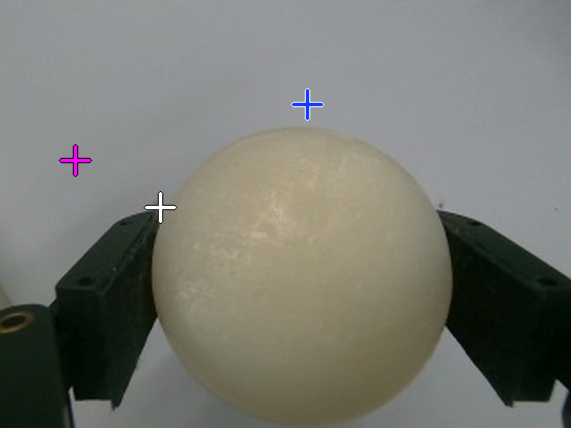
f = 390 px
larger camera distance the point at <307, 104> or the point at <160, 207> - The point at <307, 104>.
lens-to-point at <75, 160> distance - 18.8cm.
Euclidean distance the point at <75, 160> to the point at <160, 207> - 5.4cm.
